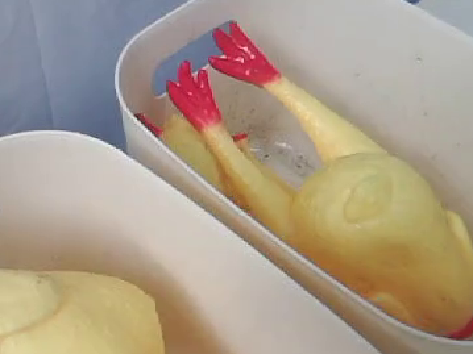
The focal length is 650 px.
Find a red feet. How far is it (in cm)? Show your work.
Location: (243, 62)
Opposite edges: (214, 33), (261, 86)
Size in the image = √((261 − 214)² + (86 − 33)²) = 71 px
Real size ≈ 4.2 cm
Depth = focal length × real size / size in the image = 650 × 4.2 / 71 = 38.5 cm
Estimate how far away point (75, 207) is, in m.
0.36
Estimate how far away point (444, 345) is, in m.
0.26
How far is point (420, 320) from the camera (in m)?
0.36
